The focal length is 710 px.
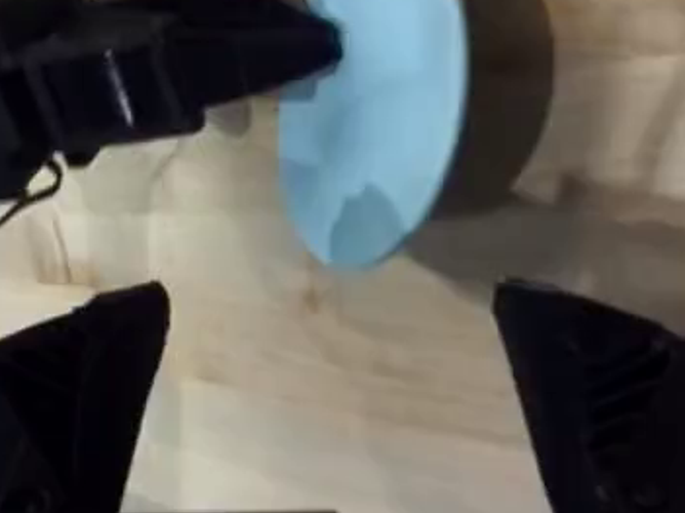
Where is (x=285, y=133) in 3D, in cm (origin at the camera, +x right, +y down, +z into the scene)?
(-2.3, -5.1, 29.2)

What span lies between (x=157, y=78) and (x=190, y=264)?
0.506 ft

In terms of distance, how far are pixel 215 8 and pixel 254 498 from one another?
251 mm

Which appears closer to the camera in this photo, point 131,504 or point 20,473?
point 20,473

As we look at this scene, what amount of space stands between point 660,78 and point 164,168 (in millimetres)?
237

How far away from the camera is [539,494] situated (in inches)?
10.63

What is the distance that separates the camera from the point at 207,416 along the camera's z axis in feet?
1.275

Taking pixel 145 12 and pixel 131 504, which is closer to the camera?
pixel 145 12

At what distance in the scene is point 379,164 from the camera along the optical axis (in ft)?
0.780

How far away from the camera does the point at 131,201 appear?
38.4 centimetres

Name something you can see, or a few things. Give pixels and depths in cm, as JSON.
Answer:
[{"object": "light blue plate", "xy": [375, 94], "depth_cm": 24.4}]

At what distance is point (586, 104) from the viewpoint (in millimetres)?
225

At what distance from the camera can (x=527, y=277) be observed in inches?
9.89

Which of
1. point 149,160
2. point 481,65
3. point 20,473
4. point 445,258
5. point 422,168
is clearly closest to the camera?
point 20,473

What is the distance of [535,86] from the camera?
233 millimetres

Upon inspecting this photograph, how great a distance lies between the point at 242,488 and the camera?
1.265ft

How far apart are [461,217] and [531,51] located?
0.206 feet

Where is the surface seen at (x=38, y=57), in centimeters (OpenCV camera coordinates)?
(-9.6, -6.3, 22.1)
